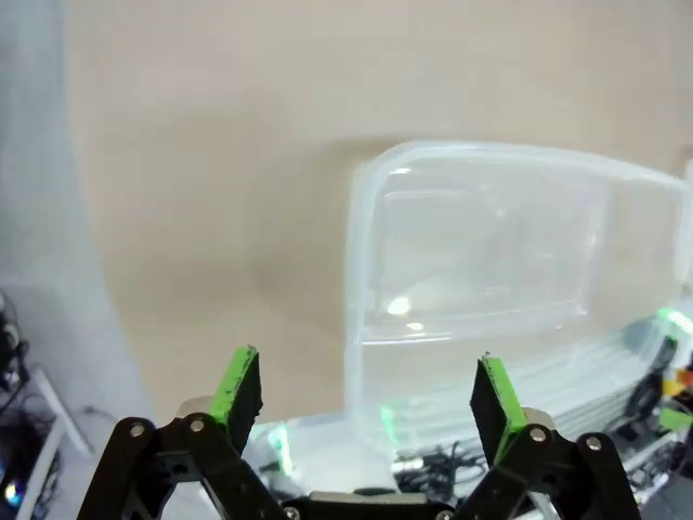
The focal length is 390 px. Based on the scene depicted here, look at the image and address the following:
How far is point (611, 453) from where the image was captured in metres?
0.082

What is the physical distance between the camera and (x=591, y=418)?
738 mm

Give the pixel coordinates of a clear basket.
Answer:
(488, 249)

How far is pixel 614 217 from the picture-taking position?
368mm

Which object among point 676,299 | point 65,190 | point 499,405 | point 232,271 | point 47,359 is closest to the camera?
point 499,405

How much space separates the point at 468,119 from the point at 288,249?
0.180 meters

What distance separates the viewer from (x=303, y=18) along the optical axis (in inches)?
9.67

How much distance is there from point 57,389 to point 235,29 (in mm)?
1620

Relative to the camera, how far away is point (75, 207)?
3.378ft

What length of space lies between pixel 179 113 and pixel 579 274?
1.370 feet

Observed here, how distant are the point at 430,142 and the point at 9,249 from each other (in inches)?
56.65

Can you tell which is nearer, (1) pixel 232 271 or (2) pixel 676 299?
(1) pixel 232 271

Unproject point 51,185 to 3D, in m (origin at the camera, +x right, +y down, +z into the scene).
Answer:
(-0.942, -0.255, 0.985)

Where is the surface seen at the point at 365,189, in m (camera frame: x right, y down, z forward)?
(0.014, -0.059, 0.300)

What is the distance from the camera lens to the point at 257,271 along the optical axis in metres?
0.304

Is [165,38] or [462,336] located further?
[462,336]

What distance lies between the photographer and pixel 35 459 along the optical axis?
1.063 meters

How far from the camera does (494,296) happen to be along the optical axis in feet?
1.190
